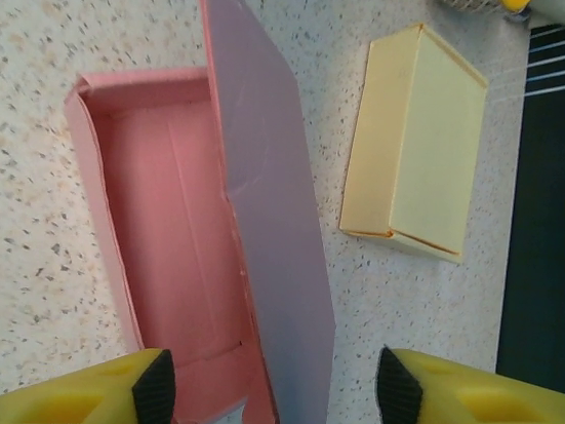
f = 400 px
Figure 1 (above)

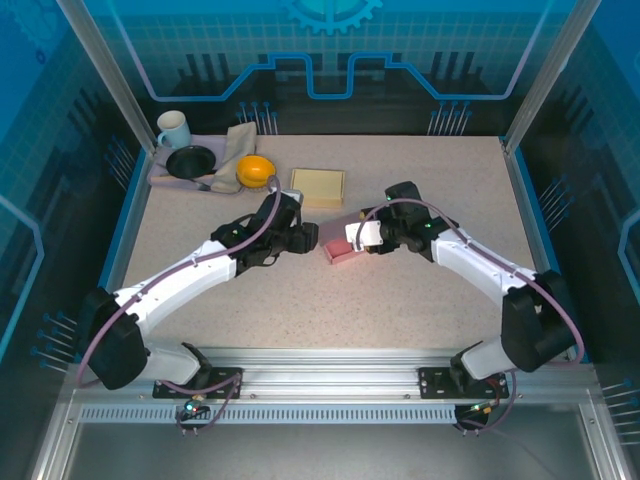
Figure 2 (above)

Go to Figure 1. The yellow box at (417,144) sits 28 centimeters from the camera.
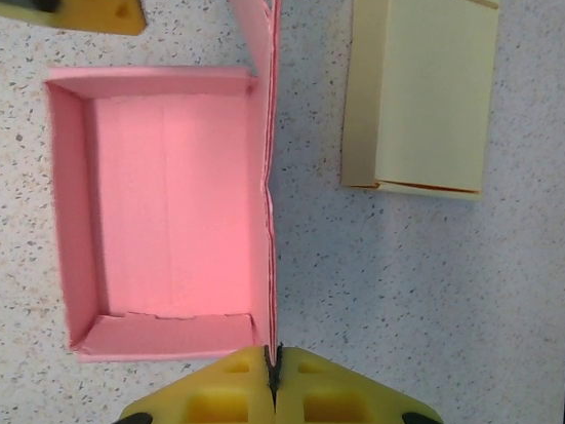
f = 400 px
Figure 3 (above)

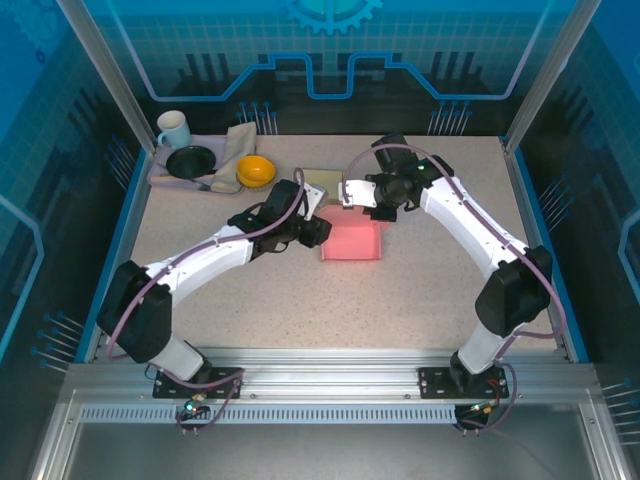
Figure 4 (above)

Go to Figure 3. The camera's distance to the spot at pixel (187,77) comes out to 22 centimeters.
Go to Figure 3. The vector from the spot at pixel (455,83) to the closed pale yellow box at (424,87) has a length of 3 centimeters.
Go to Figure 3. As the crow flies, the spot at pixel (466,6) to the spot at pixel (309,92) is 13 centimeters.
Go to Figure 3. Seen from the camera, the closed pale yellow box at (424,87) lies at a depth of 29 centimeters.
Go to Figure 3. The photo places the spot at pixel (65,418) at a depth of 25 centimeters.
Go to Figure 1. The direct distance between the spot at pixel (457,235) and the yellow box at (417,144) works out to 9 centimeters.
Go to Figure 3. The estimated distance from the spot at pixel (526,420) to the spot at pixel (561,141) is 29 centimeters.
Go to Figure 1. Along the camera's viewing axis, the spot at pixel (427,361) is 8 centimeters out.
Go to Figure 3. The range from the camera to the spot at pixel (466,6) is 30 centimeters.
